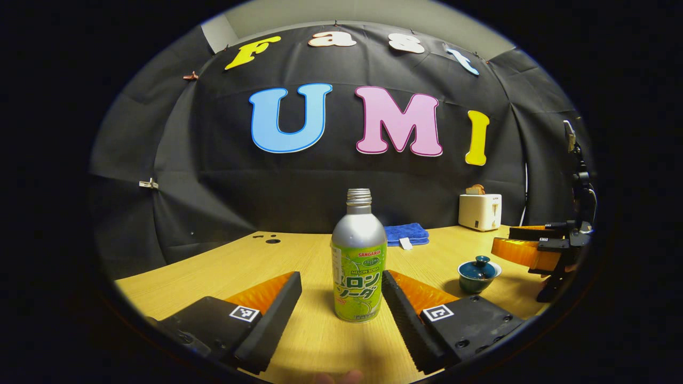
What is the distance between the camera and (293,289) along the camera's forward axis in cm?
10.6

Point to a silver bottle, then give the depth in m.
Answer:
(358,261), 0.148 m

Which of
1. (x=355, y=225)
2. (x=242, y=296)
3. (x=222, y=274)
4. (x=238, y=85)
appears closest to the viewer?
(x=242, y=296)

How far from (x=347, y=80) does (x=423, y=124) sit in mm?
351

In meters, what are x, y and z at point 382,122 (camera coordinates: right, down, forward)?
(0.147, -0.294, 0.549)

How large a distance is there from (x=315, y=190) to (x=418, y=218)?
0.436 meters

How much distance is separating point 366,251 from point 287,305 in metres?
0.088

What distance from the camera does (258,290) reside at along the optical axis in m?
0.089

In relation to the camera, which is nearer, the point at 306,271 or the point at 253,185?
the point at 306,271

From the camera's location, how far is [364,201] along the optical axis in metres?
0.166

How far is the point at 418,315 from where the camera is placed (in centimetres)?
6.1

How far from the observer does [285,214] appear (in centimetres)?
61.7

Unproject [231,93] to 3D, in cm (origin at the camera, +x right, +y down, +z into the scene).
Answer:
(-46.7, -49.6, 48.8)

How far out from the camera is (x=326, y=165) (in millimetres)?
576

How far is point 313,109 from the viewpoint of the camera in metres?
0.523

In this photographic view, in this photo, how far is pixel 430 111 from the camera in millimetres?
544

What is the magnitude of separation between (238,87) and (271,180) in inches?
19.88

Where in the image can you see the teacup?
[478,273]

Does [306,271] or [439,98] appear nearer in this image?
[306,271]
